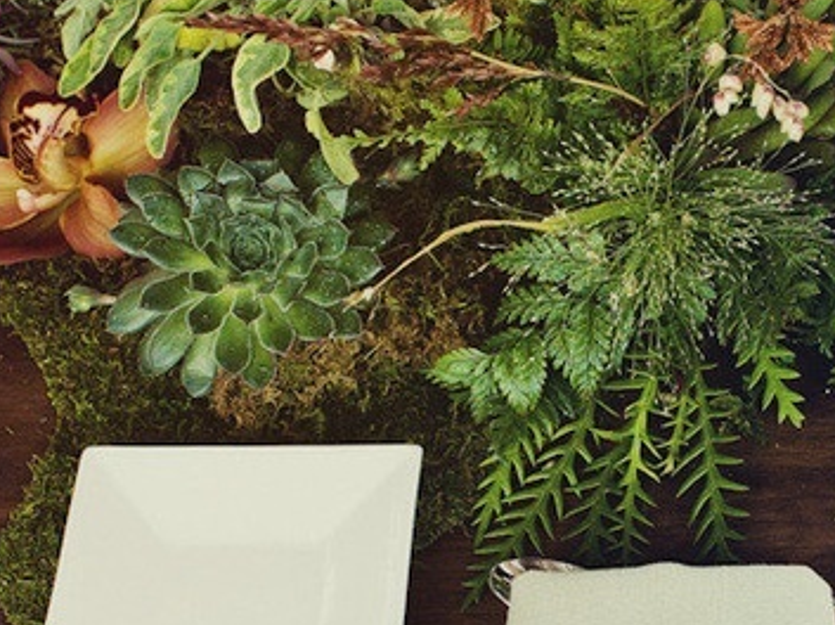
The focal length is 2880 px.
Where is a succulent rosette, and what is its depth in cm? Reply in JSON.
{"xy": [240, 268], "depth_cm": 124.2}
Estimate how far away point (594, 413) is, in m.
1.307
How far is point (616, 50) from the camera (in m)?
1.253
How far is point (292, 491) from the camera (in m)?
1.273
